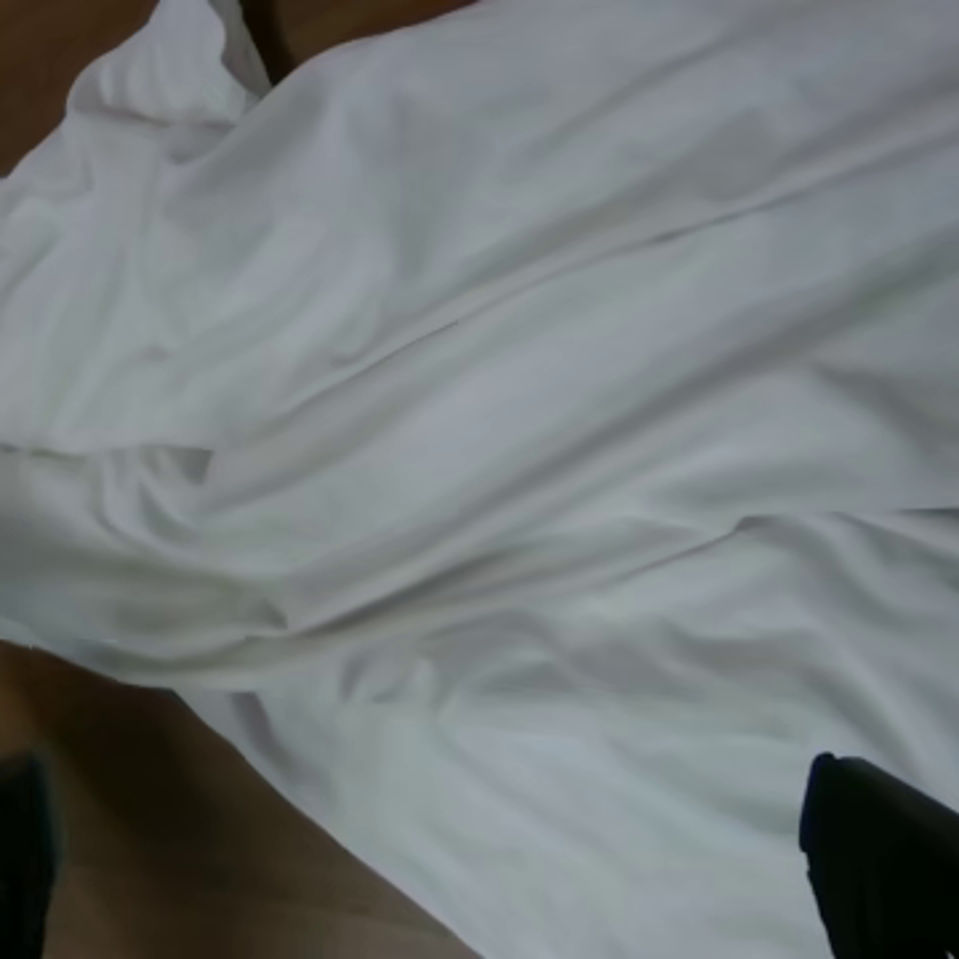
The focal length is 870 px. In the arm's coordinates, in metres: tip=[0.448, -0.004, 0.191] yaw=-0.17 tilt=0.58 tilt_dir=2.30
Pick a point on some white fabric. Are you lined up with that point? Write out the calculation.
White fabric: pixel (619, 398)
Spot straight below the gripper: (744, 546)
Error right in the image ≈ -0.042 m
Error up in the image ≈ 0.046 m
Image right, in the arm's axes = (cos(yaw), sin(yaw)) = (cos(-0.17), sin(-0.17)) = (0.986, -0.169)
Image up, in the arm's axes = (-sin(yaw), cos(yaw)) = (0.169, 0.986)
Move = error right × image right + error up × image up = -0.042 × (0.986, -0.169) + 0.046 × (0.169, 0.986) = (-0.034, 0.052) m
New position = tip + move = (0.448, -0.004) + (-0.034, 0.052) = (0.414, 0.048) m
Distance to move = √((-0.034)² + 0.052²) = 0.062 m
Lined up (within 0.02 m)? 0.062 ≥ 0.02, so no
